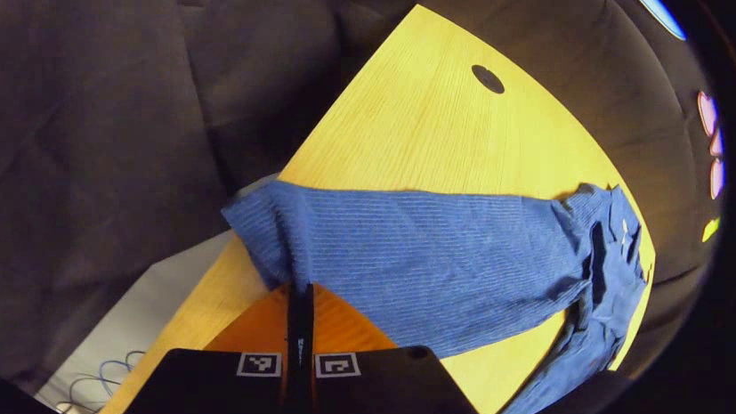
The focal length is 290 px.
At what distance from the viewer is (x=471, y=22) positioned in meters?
0.303

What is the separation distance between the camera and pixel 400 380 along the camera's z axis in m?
0.074

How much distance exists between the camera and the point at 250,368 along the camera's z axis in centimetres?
7.3

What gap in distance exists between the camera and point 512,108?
33.1cm

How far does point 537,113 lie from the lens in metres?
0.346

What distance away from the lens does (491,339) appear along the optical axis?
210 millimetres

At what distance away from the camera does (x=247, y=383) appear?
64 mm

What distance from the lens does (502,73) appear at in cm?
33.7
